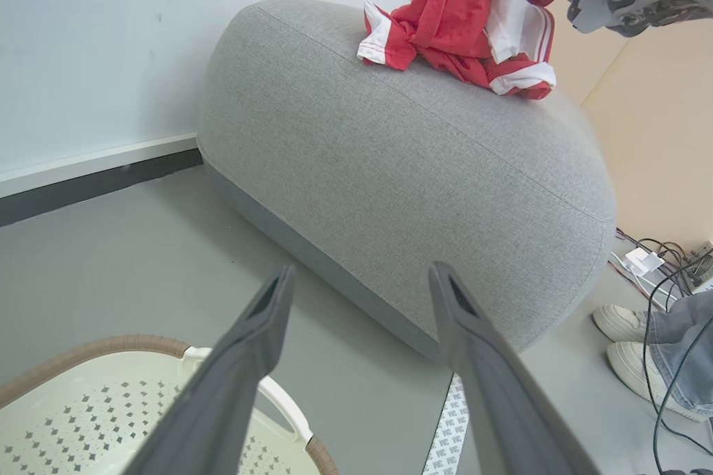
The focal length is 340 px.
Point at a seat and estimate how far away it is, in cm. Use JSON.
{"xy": [412, 173], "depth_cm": 36.5}
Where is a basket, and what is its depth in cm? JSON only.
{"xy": [122, 343], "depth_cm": 23.9}
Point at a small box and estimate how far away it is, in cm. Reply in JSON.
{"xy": [703, 262], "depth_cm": 107.8}
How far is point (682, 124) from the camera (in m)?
1.005
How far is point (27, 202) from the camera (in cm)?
40.8
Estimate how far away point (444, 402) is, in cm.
48.3
